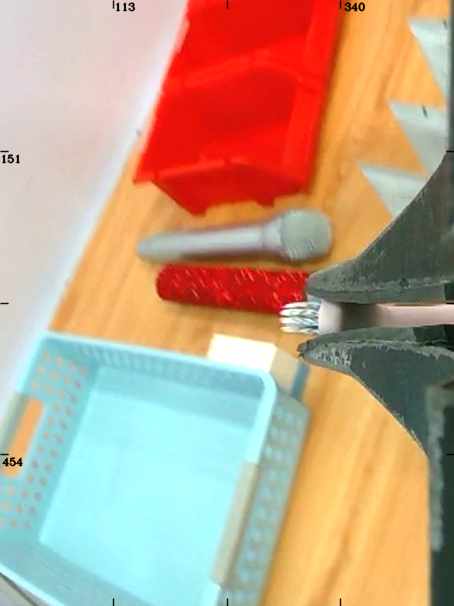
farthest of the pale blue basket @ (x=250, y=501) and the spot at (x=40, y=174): spot at (x=40, y=174)
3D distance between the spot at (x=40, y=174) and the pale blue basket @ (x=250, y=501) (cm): 49.6
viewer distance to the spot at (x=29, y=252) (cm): 72.6
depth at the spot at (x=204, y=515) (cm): 50.7
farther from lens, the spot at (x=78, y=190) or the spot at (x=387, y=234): spot at (x=78, y=190)
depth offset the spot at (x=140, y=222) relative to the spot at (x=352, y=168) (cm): 16.2
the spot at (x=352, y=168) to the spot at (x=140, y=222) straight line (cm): 27.9
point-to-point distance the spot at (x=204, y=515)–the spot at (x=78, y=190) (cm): 44.6
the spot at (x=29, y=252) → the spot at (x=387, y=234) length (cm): 68.8
